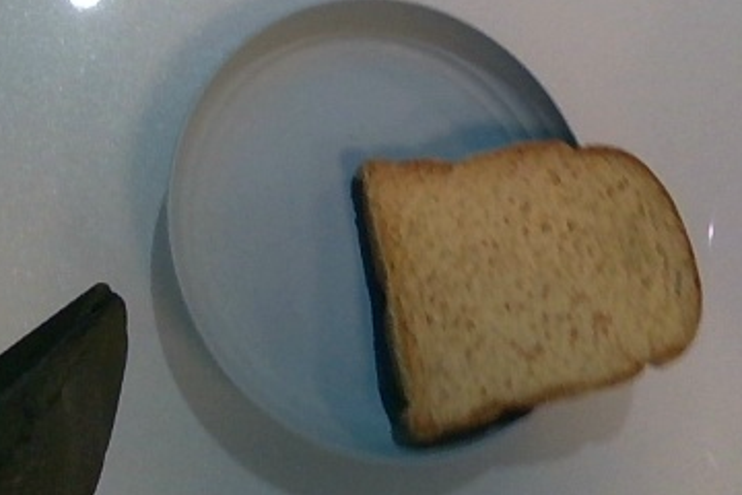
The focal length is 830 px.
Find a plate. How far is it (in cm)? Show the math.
Position in the image: (355, 79)
Edge pixels: (249, 397), (435, 11)
Size in pixels = sqrt((435 - 249)^2 + (397 - 11)^2) = 428 px
Real size ≈ 19.2 cm
Distance from the camera = focal length * real size / size in pixels = 830 * 19.2 / 428 = 37.2 cm
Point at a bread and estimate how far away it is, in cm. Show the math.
Position in the image: (534, 269)
Edge pixels: (512, 148), (554, 396)
Size in pixels = sqrt((554 - 512)^2 + (396 - 148)^2) = 252 px
Real size ≈ 10.6 cm
Distance from the camera = focal length * real size / size in pixels = 830 * 10.6 / 252 = 34.9 cm
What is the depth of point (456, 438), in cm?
32.6
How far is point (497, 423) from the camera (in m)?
0.333
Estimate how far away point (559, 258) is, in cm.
35.2
